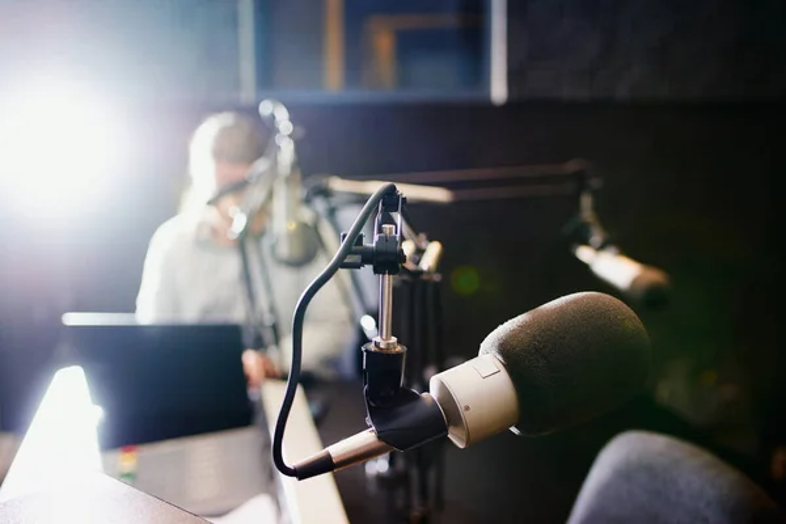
- I want to know how far the open laptop is from the camera. Measure in cm. No need to be exact.
- 155cm
- Estimate how far from the lens the spot at column 287, row 182 is. Measure in cm. No need to be exact.
- 152cm
- How much distance separates the camera from the spot at column 181, row 294? Measure in cm. No need to be exact.
- 171cm
- Distance of the spot at column 181, row 397 from the lens? Measure in cm. No need to be exact.
- 155cm
- depth of the spot at column 74, row 163
Measure in cm. No need to be exact.
- 169cm
